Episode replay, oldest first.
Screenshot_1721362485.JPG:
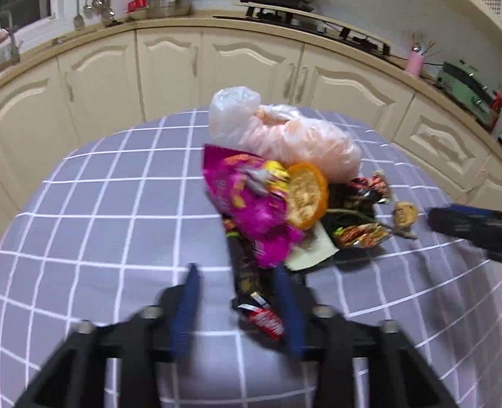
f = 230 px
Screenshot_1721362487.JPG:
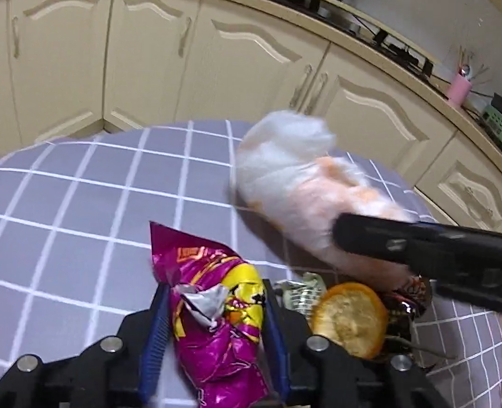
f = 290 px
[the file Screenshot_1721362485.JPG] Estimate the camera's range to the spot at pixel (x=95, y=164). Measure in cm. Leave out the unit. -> 17.3
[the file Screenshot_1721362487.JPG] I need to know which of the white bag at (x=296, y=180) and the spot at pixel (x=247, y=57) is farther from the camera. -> spot at pixel (x=247, y=57)
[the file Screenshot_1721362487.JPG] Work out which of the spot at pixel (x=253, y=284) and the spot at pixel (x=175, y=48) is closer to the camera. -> spot at pixel (x=253, y=284)
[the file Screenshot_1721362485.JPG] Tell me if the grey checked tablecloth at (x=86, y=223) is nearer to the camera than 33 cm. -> Yes
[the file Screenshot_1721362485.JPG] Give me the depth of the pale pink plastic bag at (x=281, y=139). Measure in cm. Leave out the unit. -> 14.2
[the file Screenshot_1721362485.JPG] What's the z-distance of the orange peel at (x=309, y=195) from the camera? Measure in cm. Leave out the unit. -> 12.5
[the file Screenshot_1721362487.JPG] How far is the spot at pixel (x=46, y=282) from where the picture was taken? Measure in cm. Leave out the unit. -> 10.7
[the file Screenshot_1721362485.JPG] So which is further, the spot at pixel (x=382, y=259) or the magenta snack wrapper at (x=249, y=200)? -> spot at pixel (x=382, y=259)
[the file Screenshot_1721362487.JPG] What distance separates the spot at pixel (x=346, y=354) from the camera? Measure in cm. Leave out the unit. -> 7.1
